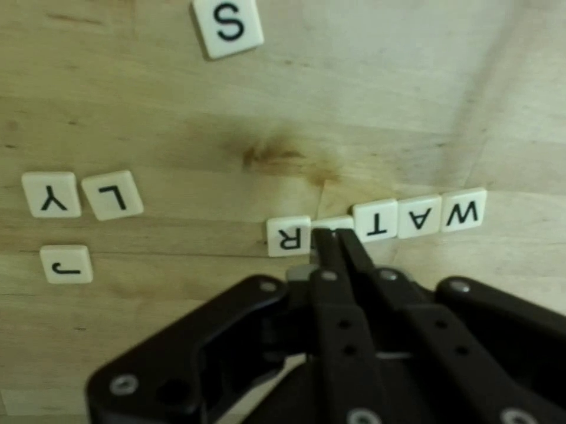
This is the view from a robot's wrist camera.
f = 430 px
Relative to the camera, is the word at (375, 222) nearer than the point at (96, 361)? yes
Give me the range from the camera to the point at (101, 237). 17.9 centimeters
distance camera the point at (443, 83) 16.3 centimeters
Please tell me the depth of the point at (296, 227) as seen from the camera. 18.7 centimeters
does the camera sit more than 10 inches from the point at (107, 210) no
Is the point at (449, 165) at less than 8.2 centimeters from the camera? no
